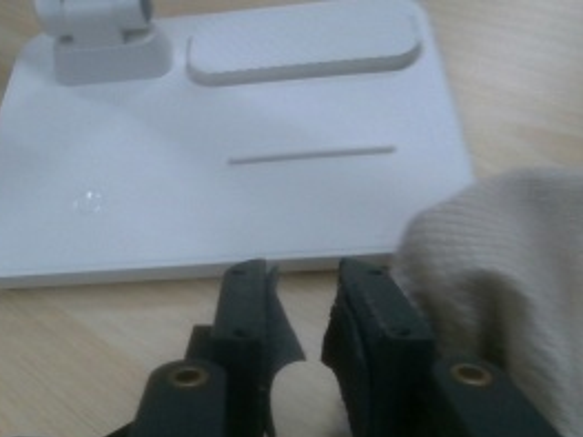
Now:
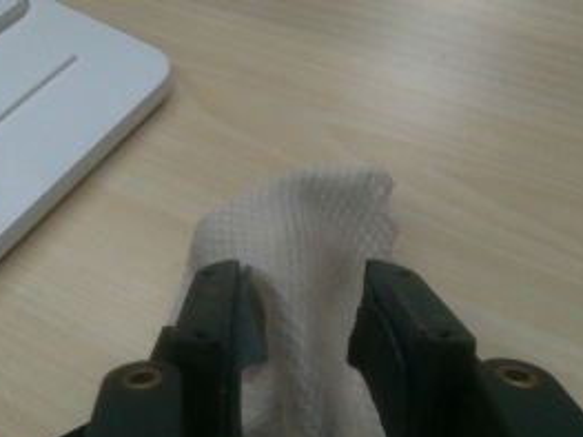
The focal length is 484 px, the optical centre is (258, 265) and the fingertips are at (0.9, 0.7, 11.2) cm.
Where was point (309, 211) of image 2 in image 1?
[533, 214]
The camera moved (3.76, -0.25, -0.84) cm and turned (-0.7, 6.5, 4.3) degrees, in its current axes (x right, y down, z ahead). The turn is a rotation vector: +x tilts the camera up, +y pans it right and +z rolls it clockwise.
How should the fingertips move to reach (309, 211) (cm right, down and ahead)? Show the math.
Match in image 1: (533, 214)
Lens distortion: small
With the camera's turn undone = (533, 214) rotated by (0.7, -6.5, -4.3) degrees = (460, 194)
Disparity in x = 460 − 309 = 151 px
Pixels from centre = 460 − 258 = 202 px
Depth = (focal length × move right − pixels from centre × move ahead) / disparity = (484 × 3.76 − 202 × (-0.84)) / 151 = (1819.84 − (-169.68)) / 151 = 1989.52 / 151 = 13.2 cm
Right of the camera = (x − centre x) × depth / focal length = (309 − 258) × 13.2 / 484 = 1.4 cm
Down from the camera = (y − centre y) × depth / focal length = (211 − 265) × 13.2 / 484 = -1.5 cm
Offset = (right, down, depth) − fingertips = (1.4, -1.5, 13.2) − (0.9, 0.7, 11.2) = (0.5, -2.2, 2.0) cm
Between the fingers? no
